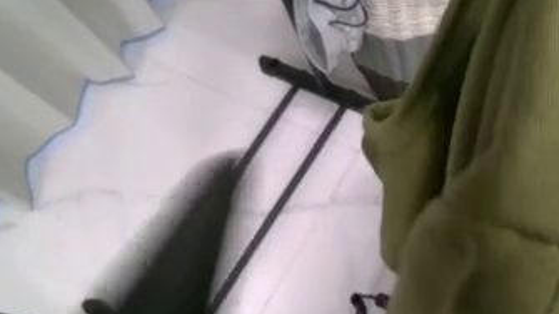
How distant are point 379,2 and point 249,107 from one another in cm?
58.6

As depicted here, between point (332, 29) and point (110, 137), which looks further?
point (110, 137)

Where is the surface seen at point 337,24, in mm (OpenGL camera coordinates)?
(103, 222, -918)

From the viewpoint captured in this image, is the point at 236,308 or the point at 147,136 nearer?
the point at 236,308

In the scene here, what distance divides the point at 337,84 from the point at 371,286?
1.652 ft

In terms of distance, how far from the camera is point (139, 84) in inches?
61.18

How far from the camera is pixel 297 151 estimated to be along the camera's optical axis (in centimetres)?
131.4

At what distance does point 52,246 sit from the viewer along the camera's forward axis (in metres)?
1.407

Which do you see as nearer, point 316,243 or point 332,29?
point 332,29

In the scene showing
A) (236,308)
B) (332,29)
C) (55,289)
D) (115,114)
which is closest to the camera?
(332,29)

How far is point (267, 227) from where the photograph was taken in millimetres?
1244

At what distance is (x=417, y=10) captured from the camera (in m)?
0.911

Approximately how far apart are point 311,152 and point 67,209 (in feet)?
2.086

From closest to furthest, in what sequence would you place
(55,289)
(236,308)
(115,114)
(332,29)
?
(332,29) → (236,308) → (55,289) → (115,114)

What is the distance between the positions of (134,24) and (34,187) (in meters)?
0.505

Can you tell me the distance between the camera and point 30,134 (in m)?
1.494

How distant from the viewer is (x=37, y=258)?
55.31 inches

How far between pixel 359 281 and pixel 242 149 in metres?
0.444

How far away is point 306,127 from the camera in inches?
52.59

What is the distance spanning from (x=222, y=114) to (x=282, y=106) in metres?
0.163

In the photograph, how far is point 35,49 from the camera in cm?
141.3

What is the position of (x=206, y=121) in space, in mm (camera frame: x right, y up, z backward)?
(-179, 89, -1438)

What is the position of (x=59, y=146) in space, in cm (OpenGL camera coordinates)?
(-57.2, 2.6, -153.6)
